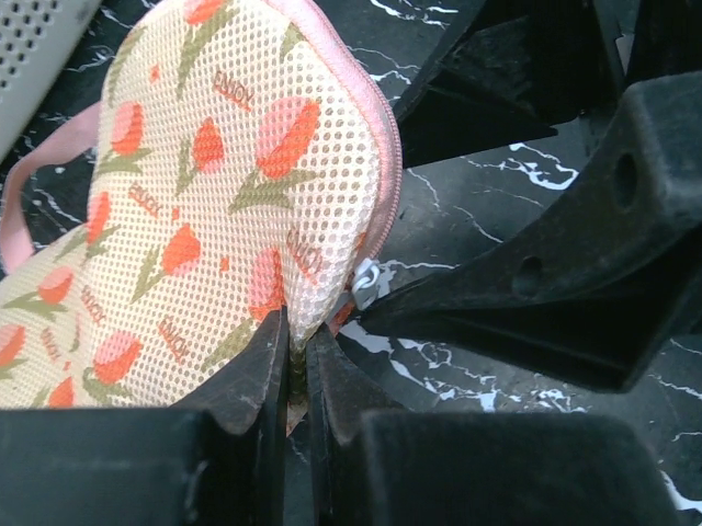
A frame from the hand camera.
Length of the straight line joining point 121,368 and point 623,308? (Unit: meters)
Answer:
0.168 meters
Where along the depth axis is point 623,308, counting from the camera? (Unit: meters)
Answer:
0.116 meters
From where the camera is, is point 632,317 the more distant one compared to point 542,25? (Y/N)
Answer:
N
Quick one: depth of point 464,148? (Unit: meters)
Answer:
0.189 meters
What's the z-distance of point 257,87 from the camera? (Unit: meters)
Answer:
0.143 meters
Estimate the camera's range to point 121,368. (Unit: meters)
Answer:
0.177 meters
